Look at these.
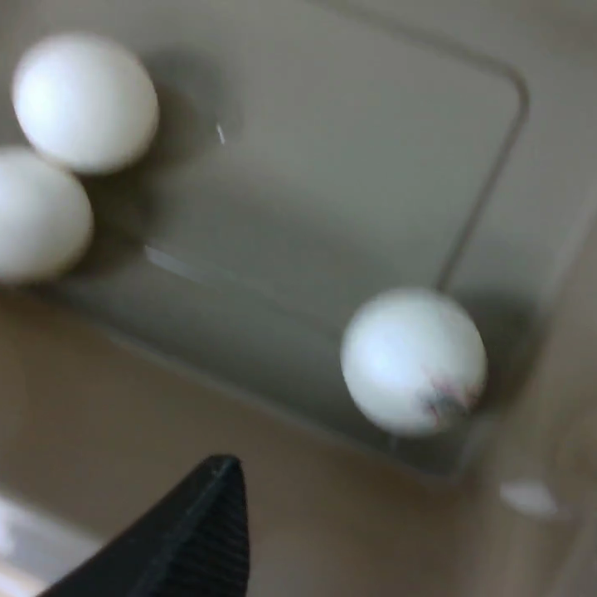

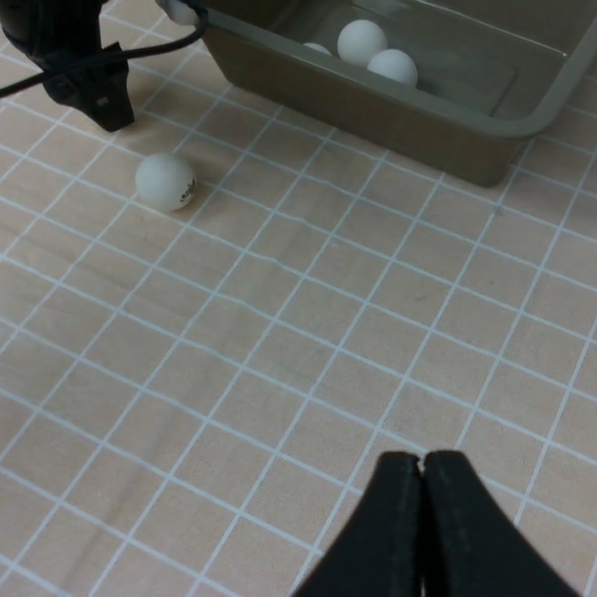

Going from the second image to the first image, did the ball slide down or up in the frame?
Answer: down
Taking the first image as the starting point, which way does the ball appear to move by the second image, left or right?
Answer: left
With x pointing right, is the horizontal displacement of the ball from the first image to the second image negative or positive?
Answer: negative
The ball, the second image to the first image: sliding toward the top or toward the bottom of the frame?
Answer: toward the bottom
